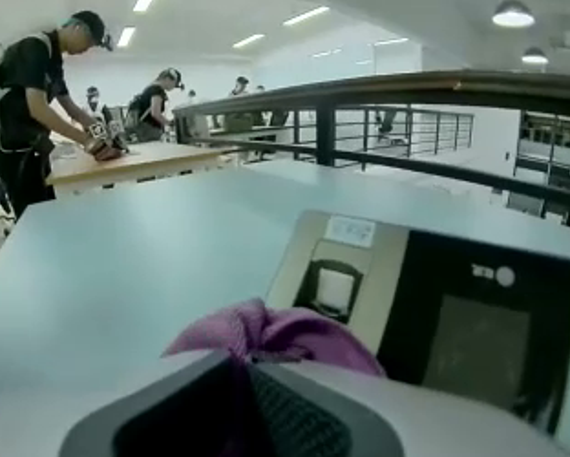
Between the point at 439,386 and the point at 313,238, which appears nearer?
the point at 439,386

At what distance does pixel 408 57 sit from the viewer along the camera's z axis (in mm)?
4296

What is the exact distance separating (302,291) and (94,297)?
0.214m

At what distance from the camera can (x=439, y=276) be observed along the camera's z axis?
0.432 ft

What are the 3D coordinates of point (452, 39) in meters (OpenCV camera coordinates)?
(2.943, -3.095, 3.815)

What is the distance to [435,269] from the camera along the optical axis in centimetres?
13.4

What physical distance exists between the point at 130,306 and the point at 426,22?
4.866 meters

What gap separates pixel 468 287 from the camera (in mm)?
125

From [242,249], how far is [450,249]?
25.1 centimetres

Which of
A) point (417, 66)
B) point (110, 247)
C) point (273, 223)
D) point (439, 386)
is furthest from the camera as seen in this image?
point (417, 66)

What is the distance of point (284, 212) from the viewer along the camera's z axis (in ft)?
1.541

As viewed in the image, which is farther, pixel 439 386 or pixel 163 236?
pixel 163 236

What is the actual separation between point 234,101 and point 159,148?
1.930ft

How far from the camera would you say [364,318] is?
0.437 feet

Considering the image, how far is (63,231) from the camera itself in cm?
36.8

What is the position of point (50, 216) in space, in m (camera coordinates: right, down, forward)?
(-0.463, -0.018, 0.428)

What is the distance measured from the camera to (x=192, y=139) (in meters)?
1.855

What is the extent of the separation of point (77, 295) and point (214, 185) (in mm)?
449

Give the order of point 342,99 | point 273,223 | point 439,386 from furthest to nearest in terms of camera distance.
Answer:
point 342,99, point 273,223, point 439,386

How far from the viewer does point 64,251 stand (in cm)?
30.8

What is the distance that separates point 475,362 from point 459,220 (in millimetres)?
403

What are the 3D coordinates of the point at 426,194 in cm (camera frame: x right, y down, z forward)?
(31.0, -7.0, 58.0)

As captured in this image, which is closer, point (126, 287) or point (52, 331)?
point (52, 331)
